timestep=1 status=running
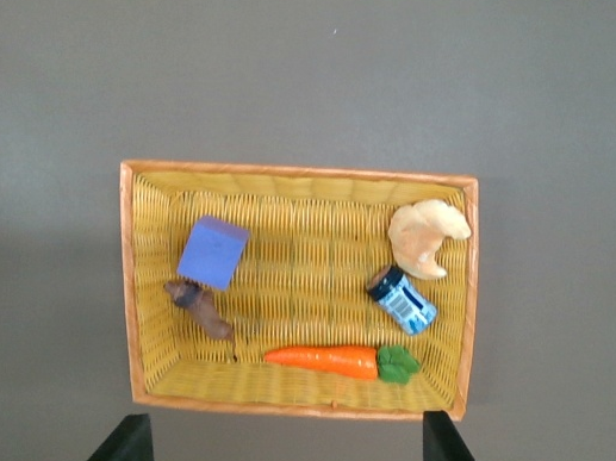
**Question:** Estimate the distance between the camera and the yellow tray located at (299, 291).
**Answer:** 22.8 inches

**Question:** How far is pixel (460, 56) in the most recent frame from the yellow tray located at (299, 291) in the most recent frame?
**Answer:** 13.5 inches

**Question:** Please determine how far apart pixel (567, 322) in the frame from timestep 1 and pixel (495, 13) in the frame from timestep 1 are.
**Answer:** 15.3 inches

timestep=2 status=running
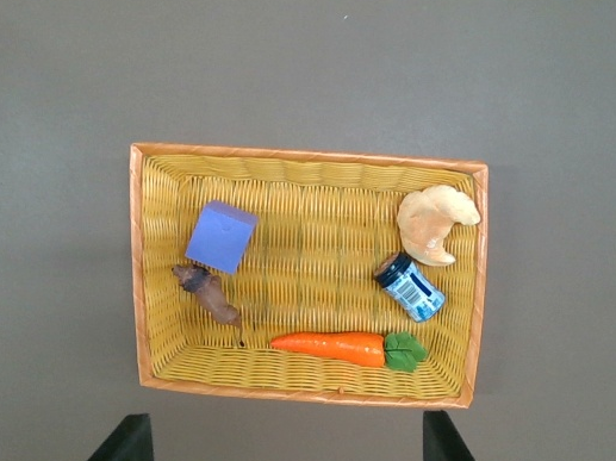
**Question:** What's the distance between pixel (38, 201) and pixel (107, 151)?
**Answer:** 4.4 inches

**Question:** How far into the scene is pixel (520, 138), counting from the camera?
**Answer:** 21.8 inches

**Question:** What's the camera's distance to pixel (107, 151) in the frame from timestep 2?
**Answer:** 22.9 inches

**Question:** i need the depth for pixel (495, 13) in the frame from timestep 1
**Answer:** 21.4 inches

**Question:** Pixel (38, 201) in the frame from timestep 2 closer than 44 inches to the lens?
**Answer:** yes

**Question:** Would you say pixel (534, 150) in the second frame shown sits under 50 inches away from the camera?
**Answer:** yes

